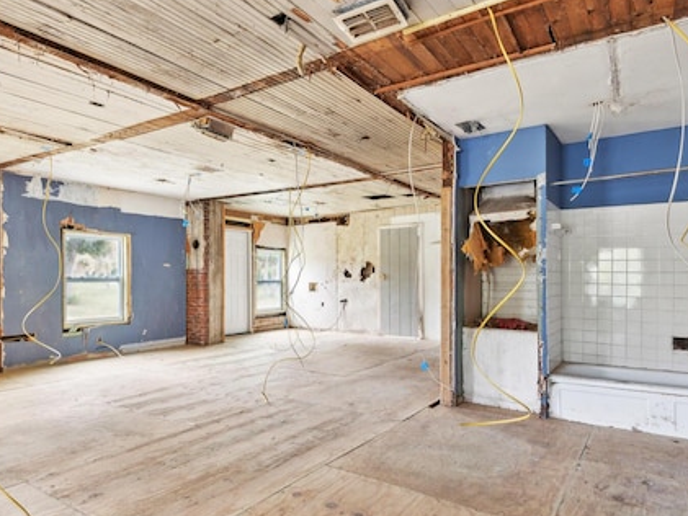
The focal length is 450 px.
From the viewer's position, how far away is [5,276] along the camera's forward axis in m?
5.29

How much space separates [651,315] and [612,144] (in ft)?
5.11

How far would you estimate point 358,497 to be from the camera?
2.45 metres

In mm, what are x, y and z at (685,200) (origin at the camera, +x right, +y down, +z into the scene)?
(2819, -473, 4133)

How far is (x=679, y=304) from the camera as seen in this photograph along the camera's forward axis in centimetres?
409

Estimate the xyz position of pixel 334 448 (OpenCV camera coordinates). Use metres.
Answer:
(-0.09, 1.36, 3.15)

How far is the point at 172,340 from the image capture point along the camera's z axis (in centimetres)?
745

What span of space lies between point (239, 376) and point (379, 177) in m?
3.22

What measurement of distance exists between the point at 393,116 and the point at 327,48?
1343mm

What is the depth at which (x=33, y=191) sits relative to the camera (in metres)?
5.65

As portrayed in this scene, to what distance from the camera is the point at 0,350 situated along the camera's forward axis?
523 centimetres

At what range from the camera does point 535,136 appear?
4.12 meters

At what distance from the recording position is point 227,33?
8.20ft

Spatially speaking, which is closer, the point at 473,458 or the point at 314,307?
the point at 473,458

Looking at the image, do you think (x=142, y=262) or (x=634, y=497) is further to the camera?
(x=142, y=262)

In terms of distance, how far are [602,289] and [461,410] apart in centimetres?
169

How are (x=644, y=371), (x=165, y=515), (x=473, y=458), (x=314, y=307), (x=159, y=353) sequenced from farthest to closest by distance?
1. (x=314, y=307)
2. (x=159, y=353)
3. (x=644, y=371)
4. (x=473, y=458)
5. (x=165, y=515)

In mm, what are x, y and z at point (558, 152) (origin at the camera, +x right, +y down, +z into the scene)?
(1950, -968, 4463)

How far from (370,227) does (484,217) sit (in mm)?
5083

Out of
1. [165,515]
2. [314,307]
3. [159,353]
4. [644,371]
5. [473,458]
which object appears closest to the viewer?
[165,515]

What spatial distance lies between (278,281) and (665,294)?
7.44 meters

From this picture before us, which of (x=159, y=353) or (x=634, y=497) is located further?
(x=159, y=353)

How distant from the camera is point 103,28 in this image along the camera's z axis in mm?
2393
